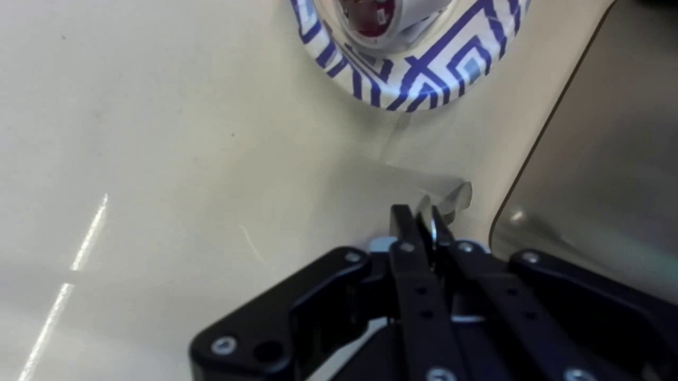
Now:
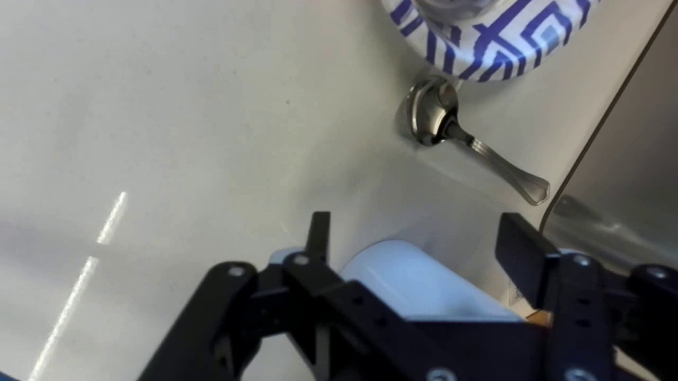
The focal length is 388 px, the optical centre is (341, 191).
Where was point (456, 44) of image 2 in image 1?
[384, 79]
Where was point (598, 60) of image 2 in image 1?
[531, 80]
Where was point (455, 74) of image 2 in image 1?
[383, 107]
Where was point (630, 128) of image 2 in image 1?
[565, 142]
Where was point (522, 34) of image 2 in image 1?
[448, 65]
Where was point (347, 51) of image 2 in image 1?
[288, 86]
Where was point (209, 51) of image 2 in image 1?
[155, 94]
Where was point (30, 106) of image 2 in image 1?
out of view
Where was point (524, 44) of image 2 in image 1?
[449, 76]
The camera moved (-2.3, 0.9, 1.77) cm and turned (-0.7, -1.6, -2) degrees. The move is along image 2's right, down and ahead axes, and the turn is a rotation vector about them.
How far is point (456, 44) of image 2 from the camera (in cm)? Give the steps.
In image 1: (384, 79)
Lens distortion: small
Without the rotation = (384, 79) rotated by (0.7, 1.6, 2) degrees = (399, 75)
Parallax in x = 399 - 456 = -57 px
Pixels from centre = 399 - 341 = 58 px
Depth = (focal length * move right - pixels from centre * move ahead) / parallax = (388 * (-2.3) - 58 * 1.77) / (-57) = (-892.4 - 102.66) / (-57) = -995.06 / (-57) = 17.5 cm
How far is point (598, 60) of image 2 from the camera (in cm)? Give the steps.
In image 1: (531, 80)
Lens distortion: small
Without the rotation = (531, 80) rotated by (0.7, 1.6, 2) degrees = (549, 80)
Parallax in x = 549 - 598 = -49 px
Pixels from centre = 549 - 341 = 208 px
Depth = (focal length * move right - pixels from centre * move ahead) / parallax = (388 * (-2.3) - 208 * 1.77) / (-49) = (-892.4 - 368.16) / (-49) = -1260.56 / (-49) = 25.7 cm
